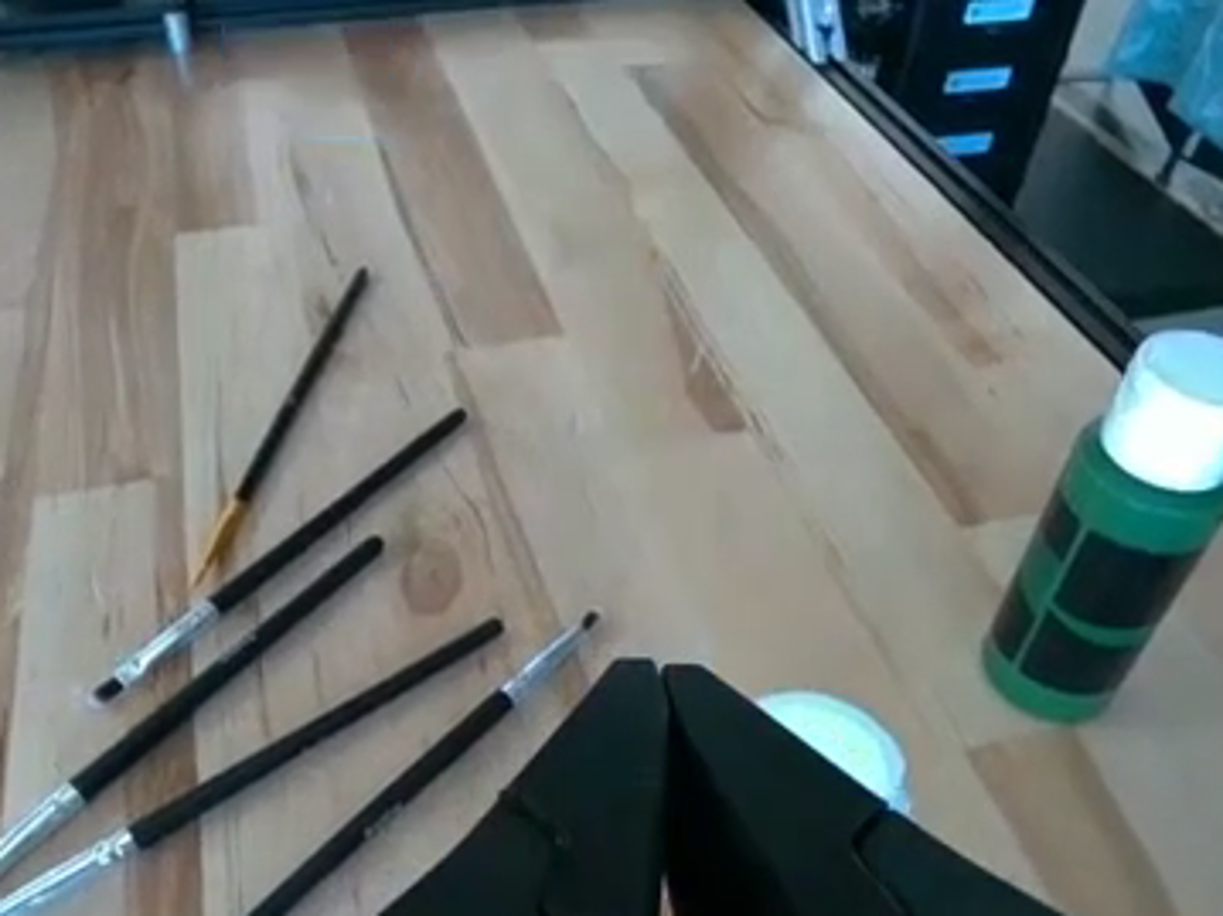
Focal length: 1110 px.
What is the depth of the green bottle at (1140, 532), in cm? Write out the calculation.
Actual size ≈ 3.2 cm
Edges: (1058, 483), (1192, 564)
Size in pixels = √((1192 - 1058)² + (564 - 483)²) = 157 px
Depth = focal length × actual size / size in pixels = 1110 × 3.2 / 157 = 22.6 cm
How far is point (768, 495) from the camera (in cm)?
33.4
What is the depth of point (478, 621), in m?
0.297
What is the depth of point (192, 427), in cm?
35.1
